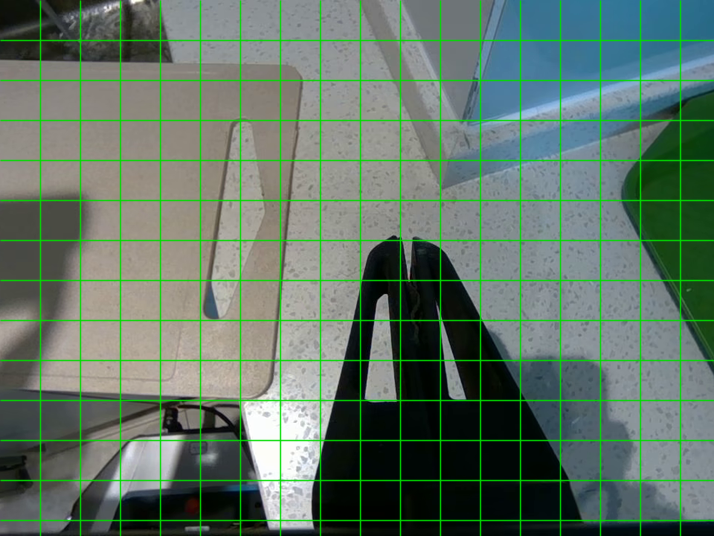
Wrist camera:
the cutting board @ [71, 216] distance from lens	13.7 inches
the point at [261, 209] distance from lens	13.7 inches
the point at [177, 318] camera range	12.6 inches
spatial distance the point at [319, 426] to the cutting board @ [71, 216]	9.3 inches
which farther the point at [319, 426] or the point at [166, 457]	The point at [166, 457]
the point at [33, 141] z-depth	14.5 inches
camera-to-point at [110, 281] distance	13.0 inches
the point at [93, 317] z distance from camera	12.7 inches
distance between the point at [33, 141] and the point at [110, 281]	5.5 inches
